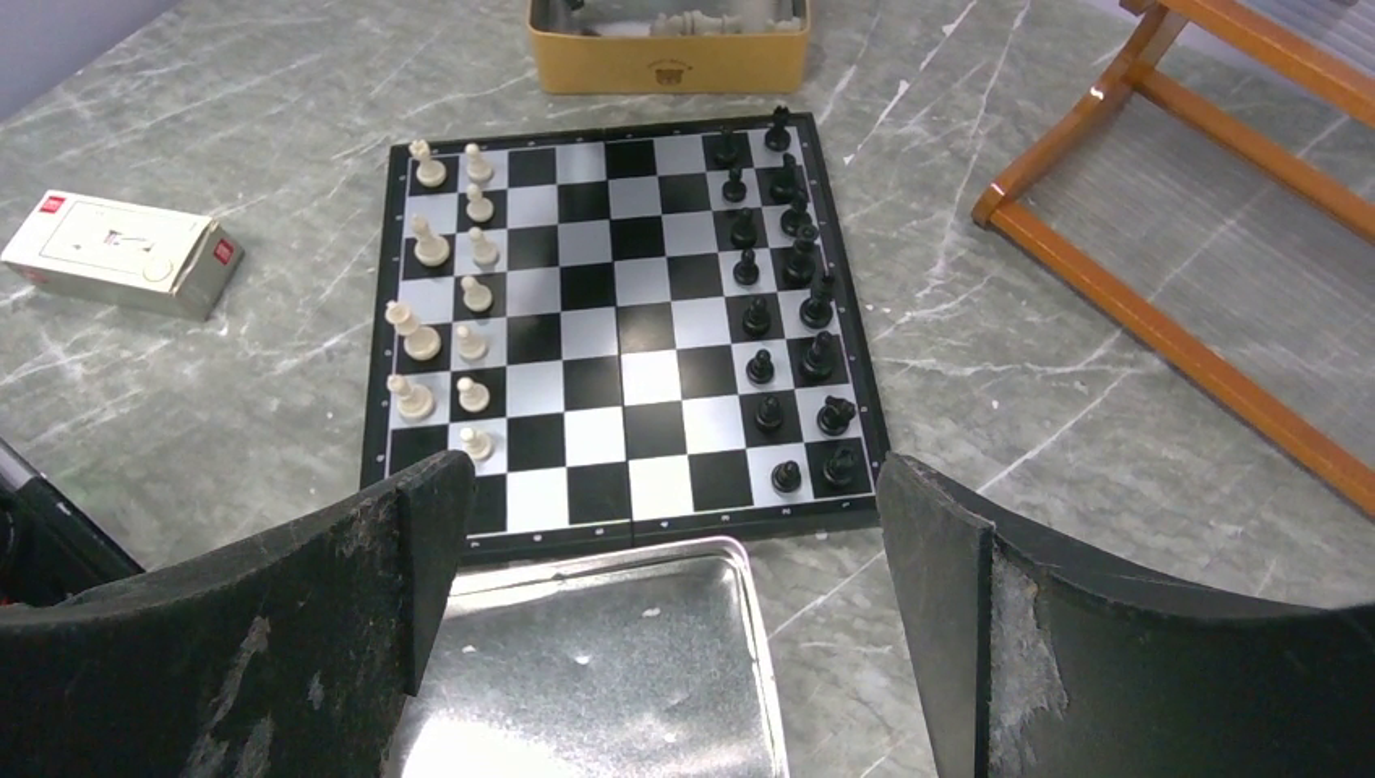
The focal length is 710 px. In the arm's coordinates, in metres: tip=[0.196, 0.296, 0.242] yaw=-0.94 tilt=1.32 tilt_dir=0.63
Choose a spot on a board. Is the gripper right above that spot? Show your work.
Board: pixel (633, 461)
Going straight down, the gripper lands at: (689, 618)
Error right in the picture ≈ -0.031 m
Error up in the picture ≈ 0.078 m
Picture right, in the arm's axes = (cos(yaw), sin(yaw)) = (cos(-0.94), sin(-0.94)) = (0.590, -0.808)
Picture up, in the arm's axes = (-sin(yaw), cos(yaw)) = (0.808, 0.590)
Move = error right · picture right + error up · picture up = -0.031 · (0.590, -0.808) + 0.078 · (0.808, 0.590) = (0.045, 0.071) m
New position = tip + move = (0.196, 0.296) + (0.045, 0.071) = (0.241, 0.367) m
Length of the move = √(0.045² + 0.071²) = 0.084 m
Lined up (within 0.02 m)? 0.084 ≥ 0.02, so no
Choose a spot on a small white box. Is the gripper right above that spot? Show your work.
Small white box: pixel (112, 252)
Going straight down, the gripper lands at: (689, 618)
Error right in the picture ≈ -0.339 m
Error up in the picture ≈ 0.197 m
Picture right, in the arm's axes = (cos(yaw), sin(yaw)) = (cos(-0.94), sin(-0.94)) = (0.590, -0.808)
Picture up, in the arm's axes = (-sin(yaw), cos(yaw)) = (0.808, 0.590)
Move = error right · picture right + error up · picture up = -0.339 · (0.590, -0.808) + 0.197 · (0.808, 0.590) = (-0.041, 0.390) m
New position = tip + move = (0.196, 0.296) + (-0.041, 0.390) = (0.155, 0.686) m
Length of the move = √((-0.041)² + 0.390²) = 0.392 m
Lined up (within 0.02 m)? 0.392 ≥ 0.02, so no
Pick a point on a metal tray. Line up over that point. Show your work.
Metal tray: pixel (599, 673)
Going straight down, the gripper lands at: (689, 618)
Error right in the picture ≈ -0.044 m
Error up in the picture ≈ -0.026 m
Picture right, in the arm's axes = (cos(yaw), sin(yaw)) = (cos(-0.94), sin(-0.94)) = (0.590, -0.808)
Picture up, in the arm's axes = (-sin(yaw), cos(yaw)) = (0.808, 0.590)
Move = error right · picture right + error up · picture up = -0.044 · (0.590, -0.808) + (-0.026) · (0.808, 0.590) = (-0.047, 0.020) m
New position = tip + move = (0.196, 0.296) + (-0.047, 0.020) = (0.149, 0.316) m
Length of the move = √((-0.047)² + 0.020²) = 0.051 m
Already lined up (within 0.02 m)? 0.051 ≥ 0.02, so no
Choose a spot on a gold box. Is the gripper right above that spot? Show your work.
Gold box: pixel (732, 64)
Going straight down, the gripper lands at: (689, 618)
Error right in the picture ≈ 0.025 m
Error up in the picture ≈ 0.358 m
Picture right, in the arm's axes = (cos(yaw), sin(yaw)) = (cos(-0.94), sin(-0.94)) = (0.590, -0.808)
Picture up, in the arm's axes = (-sin(yaw), cos(yaw)) = (0.808, 0.590)
Move = error right · picture right + error up · picture up = 0.025 · (0.590, -0.808) + 0.358 · (0.808, 0.590) = (0.304, 0.191) m
New position = tip + move = (0.196, 0.296) + (0.304, 0.191) = (0.500, 0.487) m
Length of the move = √(0.304² + 0.191²) = 0.359 m
Lined up (within 0.02 m)? 0.359 ≥ 0.02, so no
